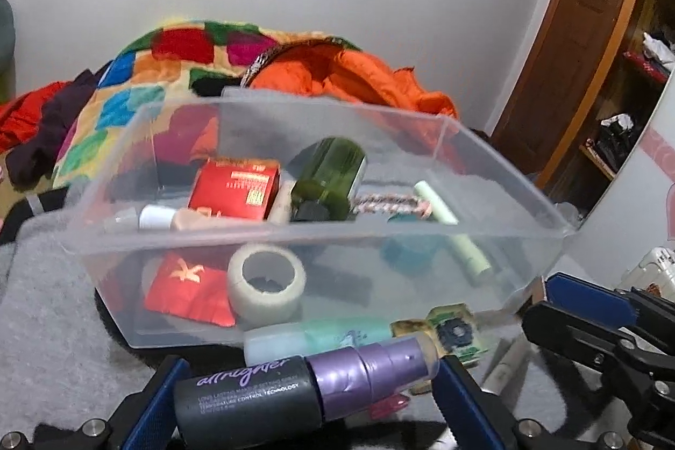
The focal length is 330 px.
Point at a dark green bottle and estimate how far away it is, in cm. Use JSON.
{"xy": [328, 180], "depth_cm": 21.0}
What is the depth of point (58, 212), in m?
0.198
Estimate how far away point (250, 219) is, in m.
0.206
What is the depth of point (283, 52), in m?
0.491
